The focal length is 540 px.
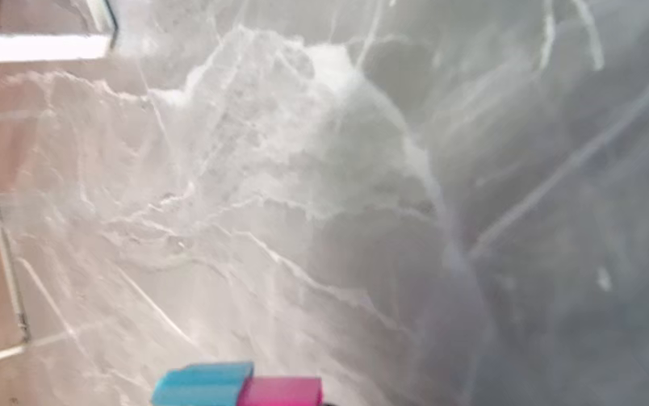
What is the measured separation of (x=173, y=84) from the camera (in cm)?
16.6

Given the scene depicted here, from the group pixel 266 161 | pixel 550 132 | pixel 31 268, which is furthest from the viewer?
pixel 31 268

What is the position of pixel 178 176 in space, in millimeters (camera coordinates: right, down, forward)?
(-49, -9, 173)

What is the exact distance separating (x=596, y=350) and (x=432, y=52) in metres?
0.050

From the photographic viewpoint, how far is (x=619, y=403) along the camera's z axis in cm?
8.6

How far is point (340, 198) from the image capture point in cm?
12.0

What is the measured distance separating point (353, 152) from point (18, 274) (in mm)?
353

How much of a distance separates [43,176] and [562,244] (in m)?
0.288

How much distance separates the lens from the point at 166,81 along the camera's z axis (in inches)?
6.67

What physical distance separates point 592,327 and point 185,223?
0.122m

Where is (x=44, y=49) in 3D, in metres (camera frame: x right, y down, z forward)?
(-0.099, -0.051, 0.176)

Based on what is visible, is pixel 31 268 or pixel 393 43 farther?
pixel 31 268

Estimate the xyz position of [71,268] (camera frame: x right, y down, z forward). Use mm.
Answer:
(-136, 32, 278)

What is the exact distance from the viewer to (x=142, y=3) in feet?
0.569

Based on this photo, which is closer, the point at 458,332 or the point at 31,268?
the point at 458,332

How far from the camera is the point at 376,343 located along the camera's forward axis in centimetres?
11.9

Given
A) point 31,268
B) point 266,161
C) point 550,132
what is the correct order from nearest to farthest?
point 550,132
point 266,161
point 31,268

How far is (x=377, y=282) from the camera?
116 millimetres

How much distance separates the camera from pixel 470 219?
98mm

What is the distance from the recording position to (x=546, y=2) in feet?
0.268

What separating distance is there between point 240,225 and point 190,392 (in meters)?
0.071

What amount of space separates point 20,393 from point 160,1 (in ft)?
1.294
